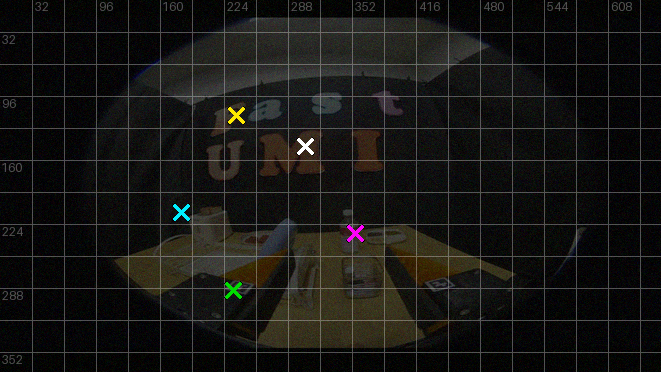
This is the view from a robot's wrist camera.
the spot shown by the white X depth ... 86.5 cm
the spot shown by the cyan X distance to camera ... 88.3 cm
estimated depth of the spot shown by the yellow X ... 89.3 cm
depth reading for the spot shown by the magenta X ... 56.6 cm
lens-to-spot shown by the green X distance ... 7.6 cm
